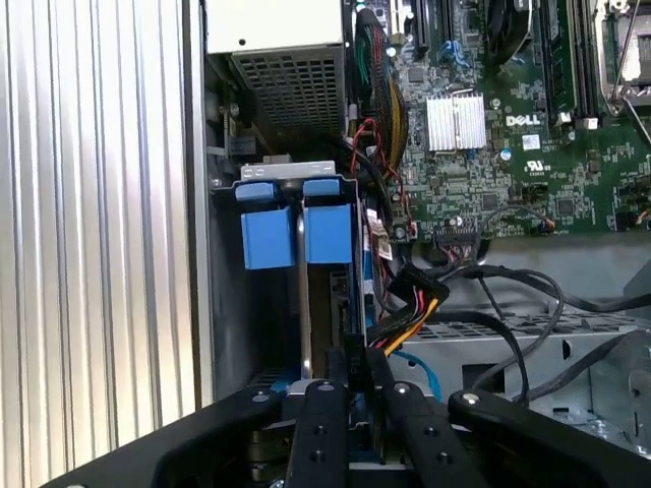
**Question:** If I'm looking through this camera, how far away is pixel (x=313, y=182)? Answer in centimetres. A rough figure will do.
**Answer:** 18 centimetres

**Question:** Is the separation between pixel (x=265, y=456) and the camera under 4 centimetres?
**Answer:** no

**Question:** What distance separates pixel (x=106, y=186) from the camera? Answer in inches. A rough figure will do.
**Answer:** 14 inches

